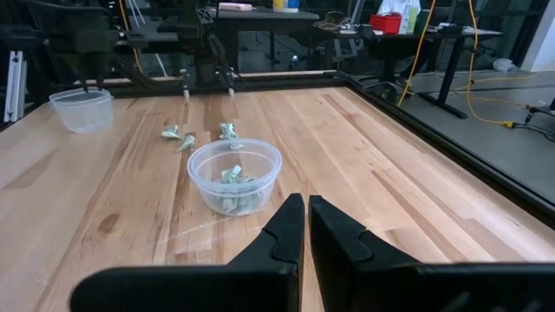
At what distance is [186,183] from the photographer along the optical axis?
36.7 cm

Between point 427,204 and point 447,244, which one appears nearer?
point 447,244

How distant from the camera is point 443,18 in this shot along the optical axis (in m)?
3.093

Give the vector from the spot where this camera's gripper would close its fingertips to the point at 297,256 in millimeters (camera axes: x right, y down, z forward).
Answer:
(-7, 3, -47)

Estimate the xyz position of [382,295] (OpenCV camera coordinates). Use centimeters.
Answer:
(1.7, 2.3, 4.7)

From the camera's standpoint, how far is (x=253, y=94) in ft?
2.257

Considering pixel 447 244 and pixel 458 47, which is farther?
pixel 458 47

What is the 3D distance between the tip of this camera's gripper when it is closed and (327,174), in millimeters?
288

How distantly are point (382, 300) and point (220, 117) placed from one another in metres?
0.540

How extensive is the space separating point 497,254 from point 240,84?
0.612 metres

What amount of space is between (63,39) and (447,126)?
302.3 cm

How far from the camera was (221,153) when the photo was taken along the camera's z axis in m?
0.354

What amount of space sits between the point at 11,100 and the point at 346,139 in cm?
63.6

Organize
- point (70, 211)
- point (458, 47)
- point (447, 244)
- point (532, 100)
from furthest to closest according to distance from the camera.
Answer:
point (532, 100) > point (458, 47) > point (70, 211) > point (447, 244)

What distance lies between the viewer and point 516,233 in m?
0.302

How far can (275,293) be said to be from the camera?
0.035 meters

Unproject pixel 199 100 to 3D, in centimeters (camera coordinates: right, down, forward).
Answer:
(-18.8, -13.1, 64.5)

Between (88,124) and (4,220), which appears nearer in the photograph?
(4,220)

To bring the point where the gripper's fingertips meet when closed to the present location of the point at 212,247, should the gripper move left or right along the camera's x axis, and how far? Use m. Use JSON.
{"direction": "left", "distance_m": 0.079}

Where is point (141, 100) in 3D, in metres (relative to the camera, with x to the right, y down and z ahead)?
(-0.319, -0.130, 0.637)

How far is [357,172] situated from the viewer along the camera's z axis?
0.400 m

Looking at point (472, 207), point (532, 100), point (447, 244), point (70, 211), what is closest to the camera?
point (447, 244)

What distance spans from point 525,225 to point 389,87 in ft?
1.460

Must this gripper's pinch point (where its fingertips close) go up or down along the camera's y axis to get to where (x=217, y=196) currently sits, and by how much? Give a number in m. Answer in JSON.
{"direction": "down", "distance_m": 0.023}

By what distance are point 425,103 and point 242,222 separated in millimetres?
3480

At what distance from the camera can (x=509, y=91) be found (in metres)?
3.713

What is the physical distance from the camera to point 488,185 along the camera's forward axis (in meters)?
0.377
